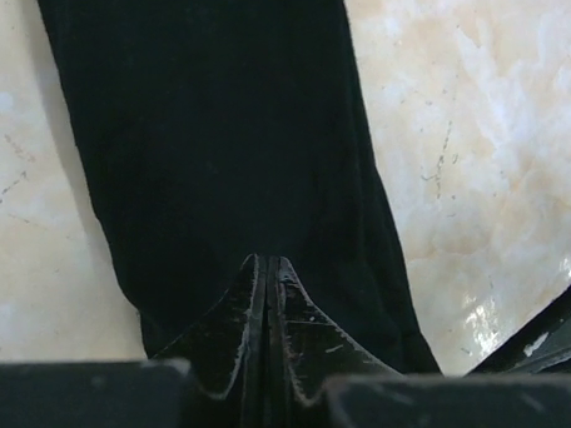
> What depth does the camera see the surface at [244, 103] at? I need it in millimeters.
around 182mm
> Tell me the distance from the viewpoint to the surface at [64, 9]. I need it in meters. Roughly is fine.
around 0.15m
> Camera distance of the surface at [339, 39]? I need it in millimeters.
around 191mm
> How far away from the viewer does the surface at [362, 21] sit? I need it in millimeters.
around 199mm
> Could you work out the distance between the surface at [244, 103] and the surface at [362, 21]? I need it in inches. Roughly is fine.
around 2in
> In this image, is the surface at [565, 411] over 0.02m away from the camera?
yep
